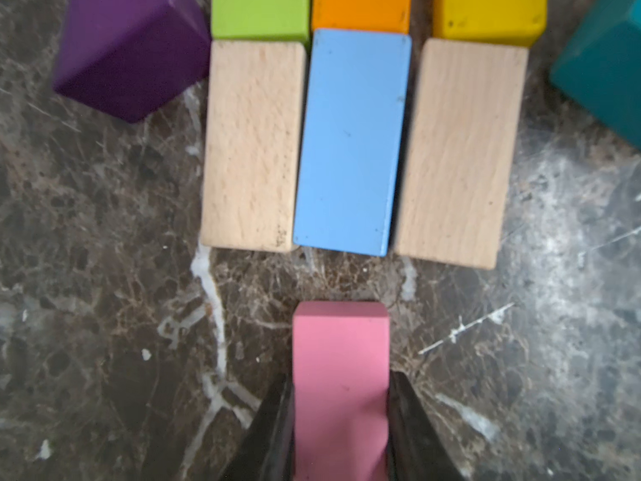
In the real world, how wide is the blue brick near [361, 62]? The span of the blue brick near [361, 62] from edge to edge is 1.1 in.
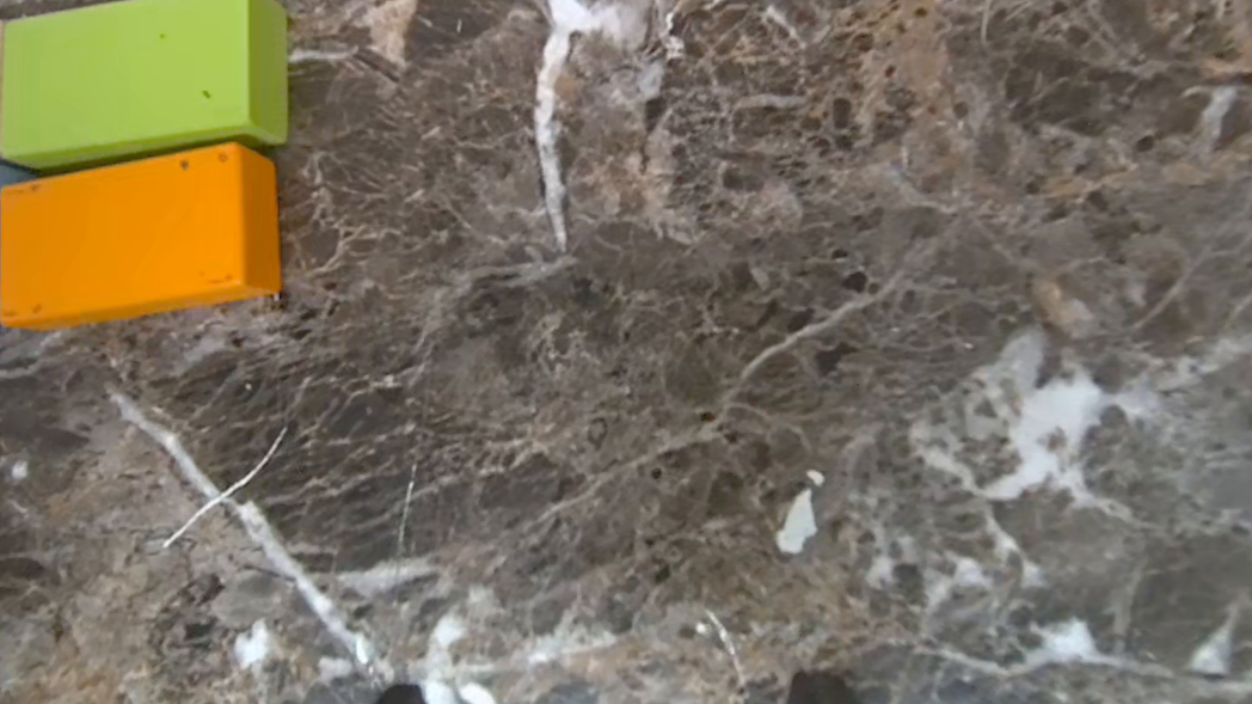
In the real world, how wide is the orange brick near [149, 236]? The span of the orange brick near [149, 236] from edge to edge is 1.2 in.
